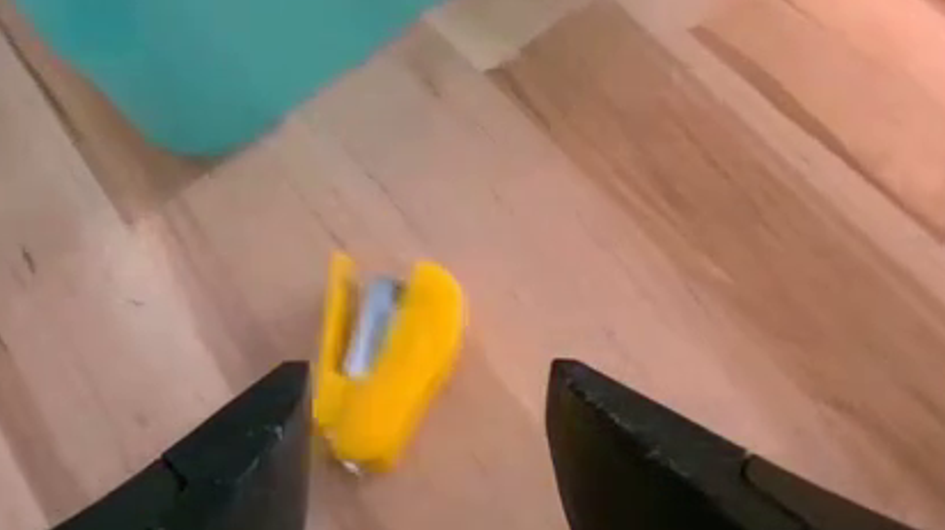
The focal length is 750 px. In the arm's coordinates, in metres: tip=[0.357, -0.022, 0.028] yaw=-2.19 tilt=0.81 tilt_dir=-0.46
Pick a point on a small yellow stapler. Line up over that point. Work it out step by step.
Small yellow stapler: pixel (391, 363)
Going straight down, the gripper lands at: (453, 446)
Gap right in the picture ≈ -0.010 m
Gap up in the picture ≈ 0.012 m
Picture right, in the arm's axes = (cos(yaw), sin(yaw)) = (cos(-2.19), sin(-2.19)) = (-0.580, -0.814)
Picture up, in the arm's axes = (-sin(yaw), cos(yaw)) = (0.814, -0.580)
Move = gap right * picture right + gap up * picture up = -0.010 * (-0.580, -0.814) + 0.012 * (0.814, -0.580) = (0.016, 0.001) m
Goal = tip + move = (0.357, -0.022) + (0.016, 0.001) = (0.373, -0.021) m
Length of the move = sqrt(0.016^2 + 0.001^2) = 0.016 m
Already lined up (within 0.02 m)? 0.016 < 0.02, so yes
